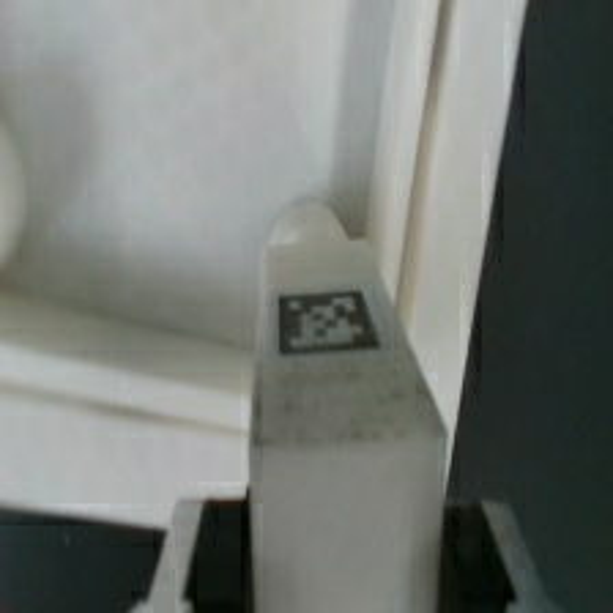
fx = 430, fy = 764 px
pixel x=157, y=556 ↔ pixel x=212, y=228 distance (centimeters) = 8.0
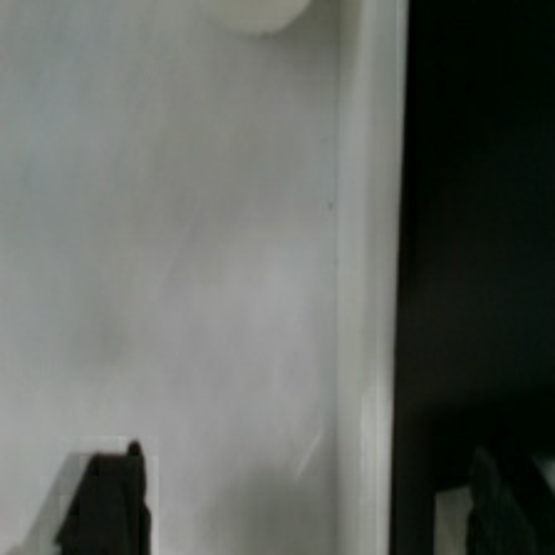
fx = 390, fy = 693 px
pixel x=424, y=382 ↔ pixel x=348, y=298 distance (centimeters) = 2.9
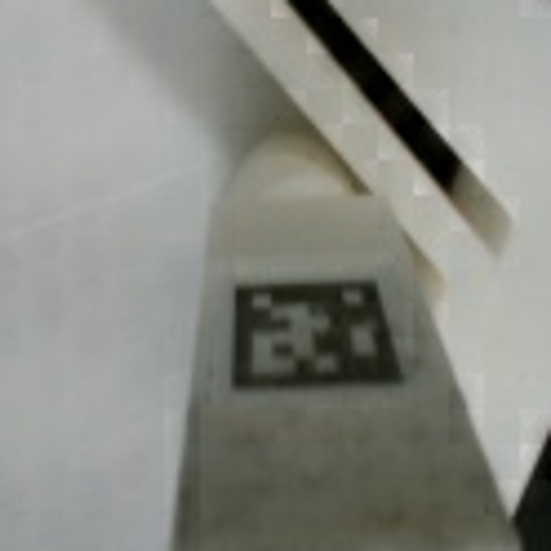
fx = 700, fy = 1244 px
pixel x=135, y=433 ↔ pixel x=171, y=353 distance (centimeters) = 1.3
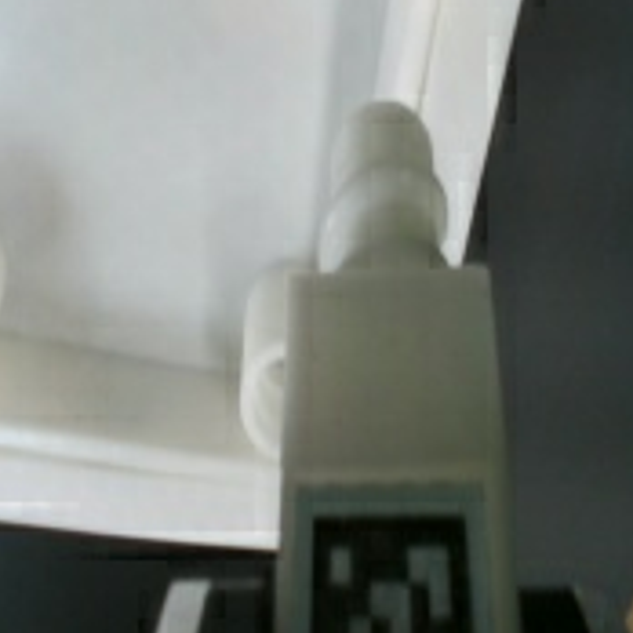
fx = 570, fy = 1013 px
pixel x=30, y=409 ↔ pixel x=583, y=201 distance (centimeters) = 19.9
